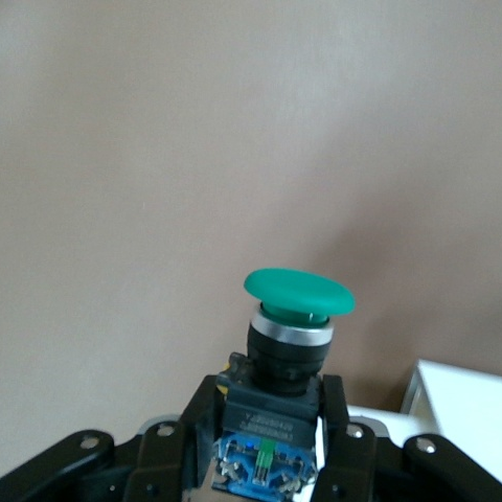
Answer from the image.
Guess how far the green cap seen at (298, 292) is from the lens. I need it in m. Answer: I'd estimate 0.14 m.
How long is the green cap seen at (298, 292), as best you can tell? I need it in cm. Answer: Maybe 4 cm.
